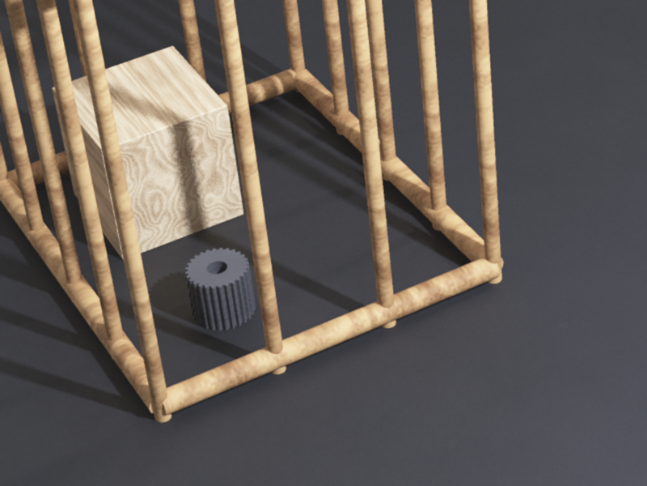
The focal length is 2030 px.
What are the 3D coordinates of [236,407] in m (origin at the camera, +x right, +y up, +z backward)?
(-0.035, -0.066, -0.814)

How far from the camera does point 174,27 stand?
105.4 cm

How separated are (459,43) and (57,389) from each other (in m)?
0.30

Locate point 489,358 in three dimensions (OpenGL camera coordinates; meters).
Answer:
(0.067, -0.047, -0.823)

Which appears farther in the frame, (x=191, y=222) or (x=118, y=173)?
(x=191, y=222)

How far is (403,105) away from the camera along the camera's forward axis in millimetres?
975

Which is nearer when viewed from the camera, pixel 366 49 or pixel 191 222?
pixel 366 49

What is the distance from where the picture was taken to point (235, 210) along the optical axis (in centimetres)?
91.4

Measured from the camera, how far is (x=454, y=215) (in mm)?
882

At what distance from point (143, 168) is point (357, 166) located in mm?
112

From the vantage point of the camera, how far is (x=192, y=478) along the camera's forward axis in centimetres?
78.4

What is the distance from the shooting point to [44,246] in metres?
0.89

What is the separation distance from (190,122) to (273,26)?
181 millimetres

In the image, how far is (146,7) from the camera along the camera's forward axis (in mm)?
1073

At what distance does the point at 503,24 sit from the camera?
40.34 inches

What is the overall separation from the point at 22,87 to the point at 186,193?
16.5 cm

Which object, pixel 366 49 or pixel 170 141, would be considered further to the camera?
pixel 170 141

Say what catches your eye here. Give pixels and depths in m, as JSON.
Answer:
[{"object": "block", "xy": [162, 149], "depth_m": 0.878}]
